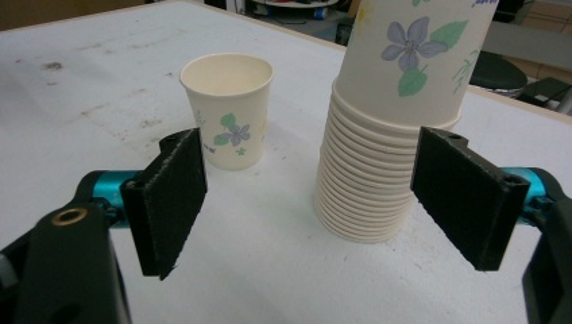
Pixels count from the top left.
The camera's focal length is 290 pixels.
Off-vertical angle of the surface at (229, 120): 6°
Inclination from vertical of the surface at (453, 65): 5°
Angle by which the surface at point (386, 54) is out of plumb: 5°
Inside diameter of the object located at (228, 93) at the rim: 7 cm
